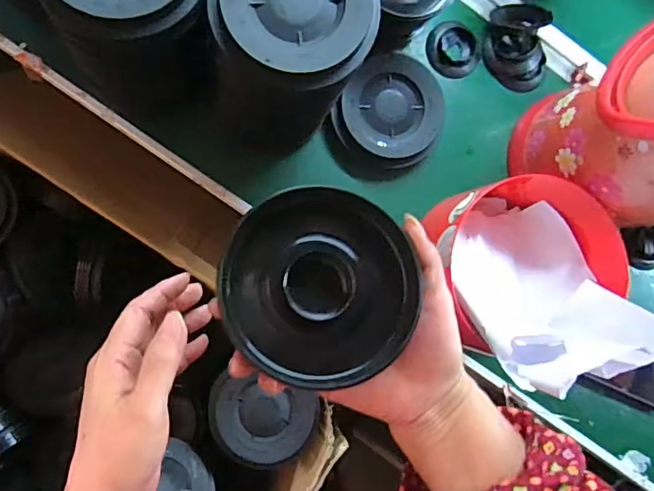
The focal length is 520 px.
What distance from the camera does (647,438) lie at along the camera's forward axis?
0.642 metres

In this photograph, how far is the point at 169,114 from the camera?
50.3 cm

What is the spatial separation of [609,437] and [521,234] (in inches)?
10.35

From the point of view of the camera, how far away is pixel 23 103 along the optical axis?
20.40 inches

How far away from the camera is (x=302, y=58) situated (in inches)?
14.27

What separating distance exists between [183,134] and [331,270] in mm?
264

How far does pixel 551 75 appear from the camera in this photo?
0.623 m

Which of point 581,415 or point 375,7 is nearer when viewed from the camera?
point 375,7

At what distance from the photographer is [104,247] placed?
0.575 m

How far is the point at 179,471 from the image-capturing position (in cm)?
56.1

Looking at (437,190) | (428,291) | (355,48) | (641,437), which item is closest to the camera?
(428,291)

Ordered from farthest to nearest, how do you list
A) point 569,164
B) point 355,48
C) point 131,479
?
point 569,164 > point 355,48 > point 131,479

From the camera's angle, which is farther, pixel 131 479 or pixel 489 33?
pixel 489 33

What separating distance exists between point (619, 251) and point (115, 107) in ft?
1.654

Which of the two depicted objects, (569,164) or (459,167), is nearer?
(569,164)

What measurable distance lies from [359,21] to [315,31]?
0.101 ft

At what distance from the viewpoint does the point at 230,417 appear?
1.854 ft

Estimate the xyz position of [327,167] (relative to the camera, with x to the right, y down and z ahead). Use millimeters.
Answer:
(-3, -83, 548)

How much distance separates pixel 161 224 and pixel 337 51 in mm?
289

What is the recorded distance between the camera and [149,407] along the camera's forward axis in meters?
0.281

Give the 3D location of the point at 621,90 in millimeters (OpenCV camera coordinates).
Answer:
(232, -124, 446)

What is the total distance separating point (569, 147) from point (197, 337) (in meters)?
0.386

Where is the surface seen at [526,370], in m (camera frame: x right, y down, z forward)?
(0.154, 0.098, 0.429)
